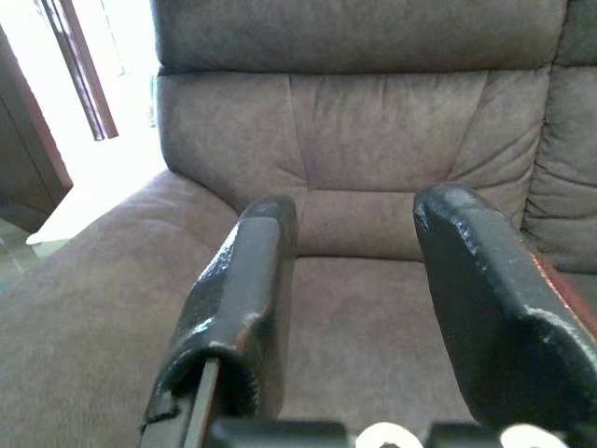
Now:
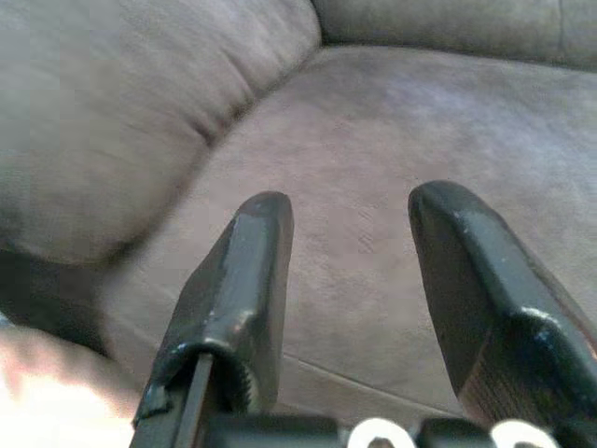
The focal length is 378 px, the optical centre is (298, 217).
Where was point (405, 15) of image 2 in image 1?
[329, 237]
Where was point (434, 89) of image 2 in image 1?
[346, 343]
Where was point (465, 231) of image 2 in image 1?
on the gripper
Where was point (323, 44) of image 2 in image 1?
hidden
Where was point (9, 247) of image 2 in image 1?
out of view
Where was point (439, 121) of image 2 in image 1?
[346, 396]
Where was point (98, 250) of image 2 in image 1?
out of view
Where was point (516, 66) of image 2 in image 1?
[420, 281]
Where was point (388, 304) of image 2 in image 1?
out of view
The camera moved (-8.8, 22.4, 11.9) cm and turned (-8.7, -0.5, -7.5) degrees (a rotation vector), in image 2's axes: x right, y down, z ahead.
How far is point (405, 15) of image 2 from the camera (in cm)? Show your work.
Same point in image 1: (329, 237)
Lens distortion: small
Corrected for the turn = (329, 237) rotated by (8.7, 0.5, 7.5) degrees = (333, 184)
Shift in y = 184 − 15 = 169 px
Pixels from centre = 184 − 217 = -33 px
Depth = (focal length × move down − pixels from centre × move ahead) ÷ shift = (378 × 22.4 − (-33) × 11.9) ÷ 169 = (8467.2 − (-392.7)) ÷ 169 = 8859.9 ÷ 169 = 52.4 cm
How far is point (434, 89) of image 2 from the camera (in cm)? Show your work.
Same point in image 1: (346, 343)
Lens distortion: small
Corrected for the turn = (346, 343) rotated by (8.7, 0.5, 7.5) degrees = (335, 287)
Shift in y = 287 − 89 = 198 px
Pixels from centre = 287 − 217 = 70 px
Depth = (focal length × move down − pixels from centre × move ahead) ÷ shift = (378 × 22.4 − 70 × 11.9) ÷ 198 = (8467.2 − 833) ÷ 198 = 7634.2 ÷ 198 = 38.6 cm
